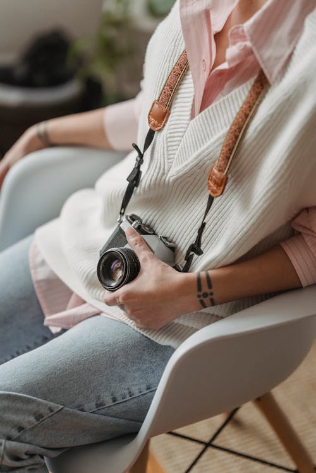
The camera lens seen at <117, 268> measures 6 centimetres across.
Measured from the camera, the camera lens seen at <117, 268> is 127 centimetres away.
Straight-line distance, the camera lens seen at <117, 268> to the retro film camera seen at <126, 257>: 4 centimetres.
